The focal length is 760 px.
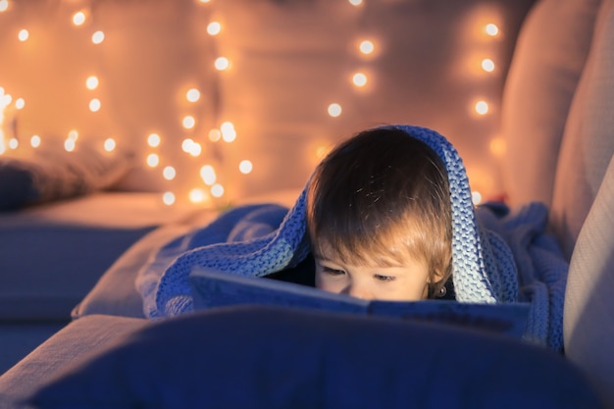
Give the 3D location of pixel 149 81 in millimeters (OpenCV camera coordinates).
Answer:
(-454, -354, 2203)

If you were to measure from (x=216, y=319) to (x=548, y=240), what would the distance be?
0.91m

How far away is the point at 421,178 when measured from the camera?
106 cm

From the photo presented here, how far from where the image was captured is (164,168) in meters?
2.21

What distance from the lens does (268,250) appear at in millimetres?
1122

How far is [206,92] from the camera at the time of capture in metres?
2.19

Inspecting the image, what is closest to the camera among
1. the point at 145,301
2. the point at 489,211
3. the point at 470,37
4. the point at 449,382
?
the point at 449,382

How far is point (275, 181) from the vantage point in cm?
207

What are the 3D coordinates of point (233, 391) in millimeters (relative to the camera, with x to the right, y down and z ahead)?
(-47, 120, 490)

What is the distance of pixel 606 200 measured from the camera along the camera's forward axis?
0.75 metres

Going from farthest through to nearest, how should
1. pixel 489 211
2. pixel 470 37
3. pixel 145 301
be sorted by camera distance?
pixel 470 37, pixel 489 211, pixel 145 301

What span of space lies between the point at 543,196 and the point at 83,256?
3.04ft

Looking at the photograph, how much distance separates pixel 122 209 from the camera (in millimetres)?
1847

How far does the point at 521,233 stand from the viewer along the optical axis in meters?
1.32

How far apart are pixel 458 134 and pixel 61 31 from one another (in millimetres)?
1184

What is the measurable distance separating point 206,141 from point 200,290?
156 centimetres

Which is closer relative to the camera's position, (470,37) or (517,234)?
(517,234)

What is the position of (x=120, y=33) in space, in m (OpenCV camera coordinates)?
(-0.54, -0.49, 2.21)

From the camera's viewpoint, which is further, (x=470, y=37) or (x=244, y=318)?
(x=470, y=37)

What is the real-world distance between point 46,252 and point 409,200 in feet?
2.78

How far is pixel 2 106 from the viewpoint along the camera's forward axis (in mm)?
2227

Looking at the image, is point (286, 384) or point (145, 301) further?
point (145, 301)

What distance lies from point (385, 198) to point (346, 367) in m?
0.55
